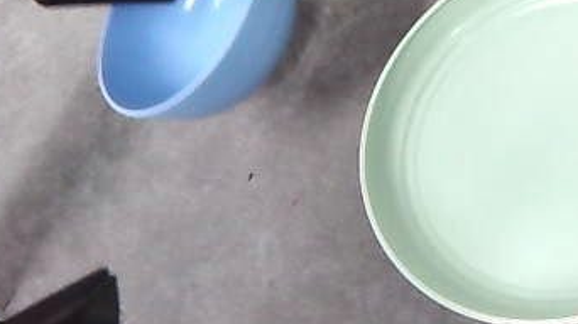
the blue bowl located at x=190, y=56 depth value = 49 cm
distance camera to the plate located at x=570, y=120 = 37 cm
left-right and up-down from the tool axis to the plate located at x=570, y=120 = Right 8 cm, down 7 cm
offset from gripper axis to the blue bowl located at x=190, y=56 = Left 13 cm, down 7 cm
